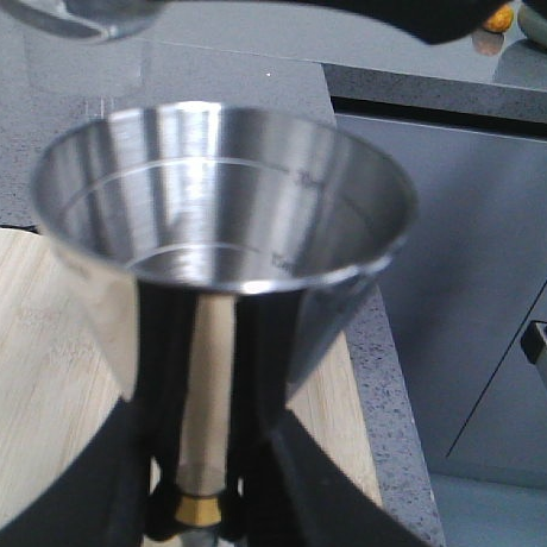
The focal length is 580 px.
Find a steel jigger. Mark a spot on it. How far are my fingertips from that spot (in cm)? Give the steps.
Where the fingertips would meet: pixel (200, 428), depth ≈ 11.6 cm
Steel jigger: pixel (224, 234), depth ≈ 9.6 cm
Ahead = object depth - fingertip depth = 9.6 - 11.6 = -2.0 cm
Right of the fingertips ≈ 0.4 cm
Down from the fingertips ≈ -3.7 cm
Distance = √(ahead² + right² + down²) = √((-2.0)² + 0.4² + (-3.7)²) = 4.2 cm
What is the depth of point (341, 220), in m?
0.085
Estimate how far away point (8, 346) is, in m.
0.264
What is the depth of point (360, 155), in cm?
8.6
